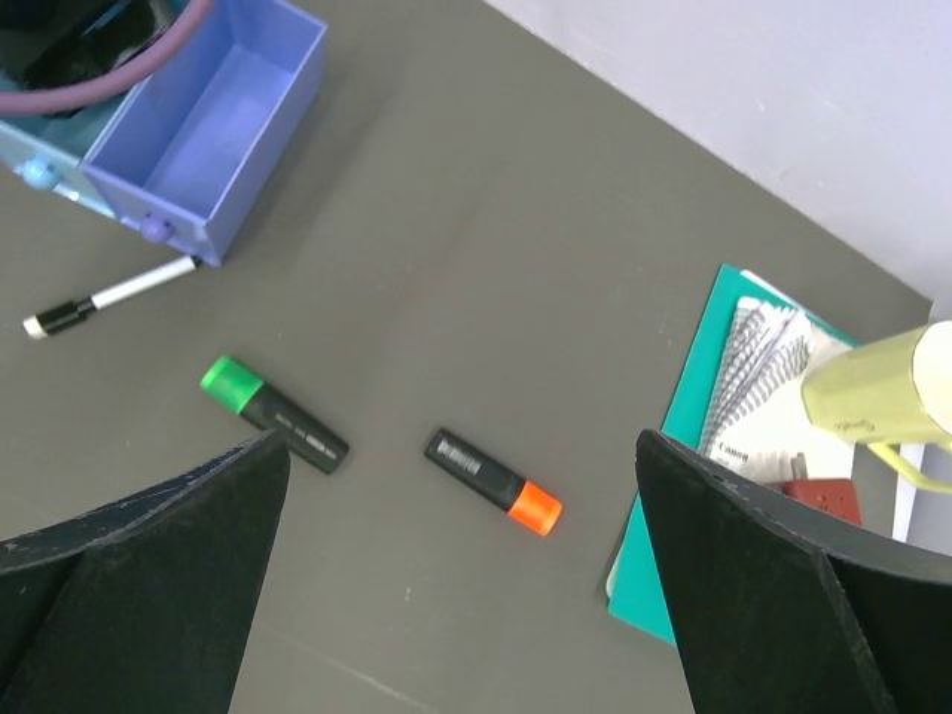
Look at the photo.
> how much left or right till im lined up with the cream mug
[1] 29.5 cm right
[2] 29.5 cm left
[1] 29.5 cm right
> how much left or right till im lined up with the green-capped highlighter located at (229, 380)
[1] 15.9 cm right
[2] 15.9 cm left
[2] 15.9 cm left
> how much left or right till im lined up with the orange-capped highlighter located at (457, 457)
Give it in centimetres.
0.9 cm left.
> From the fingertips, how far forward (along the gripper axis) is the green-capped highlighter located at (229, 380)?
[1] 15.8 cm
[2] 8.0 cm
[1] 15.8 cm
